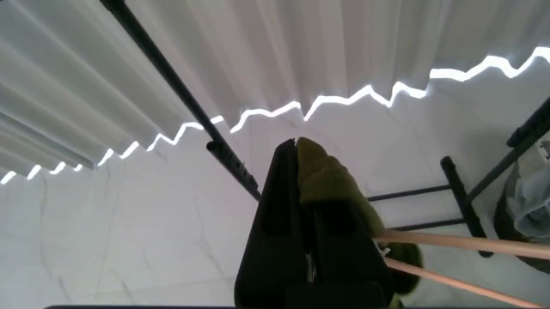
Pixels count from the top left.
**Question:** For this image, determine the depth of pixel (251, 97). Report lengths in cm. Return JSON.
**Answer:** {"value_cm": 145.1}

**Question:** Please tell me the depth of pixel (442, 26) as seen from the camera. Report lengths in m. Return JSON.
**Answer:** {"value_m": 1.106}

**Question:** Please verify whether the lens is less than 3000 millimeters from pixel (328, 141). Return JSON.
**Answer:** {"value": true}

